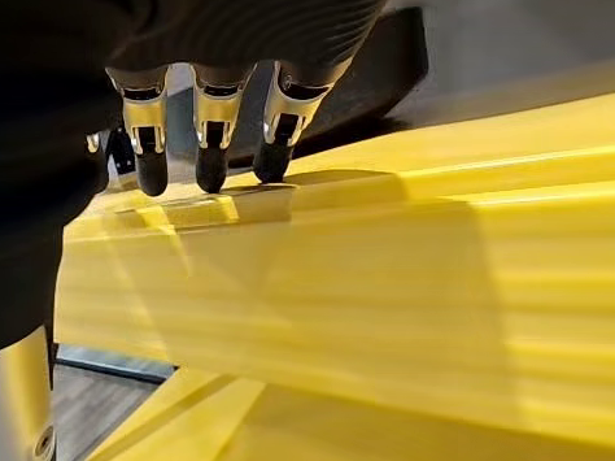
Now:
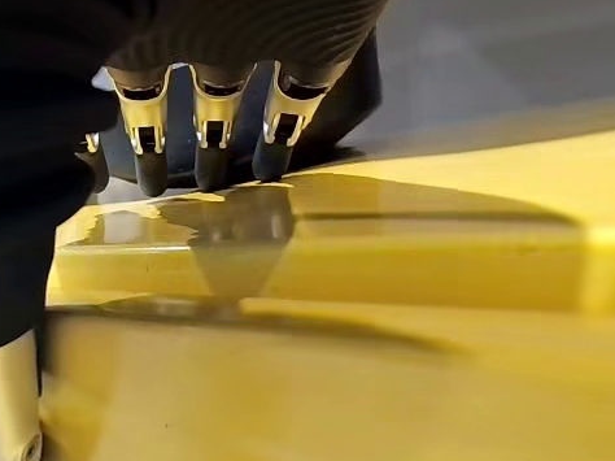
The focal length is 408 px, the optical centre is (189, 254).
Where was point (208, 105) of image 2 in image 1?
on the gripper
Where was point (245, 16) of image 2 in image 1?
on the gripper
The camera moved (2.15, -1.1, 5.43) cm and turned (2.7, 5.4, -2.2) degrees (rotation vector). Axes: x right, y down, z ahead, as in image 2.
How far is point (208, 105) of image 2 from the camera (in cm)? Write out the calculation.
Match in image 1: it moves with the camera, so can't triangulate
Estimated depth ≈ 14.8 cm
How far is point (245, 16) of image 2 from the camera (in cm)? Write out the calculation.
Match in image 1: it moves with the camera, so can't triangulate
Estimated depth ≈ 7.8 cm
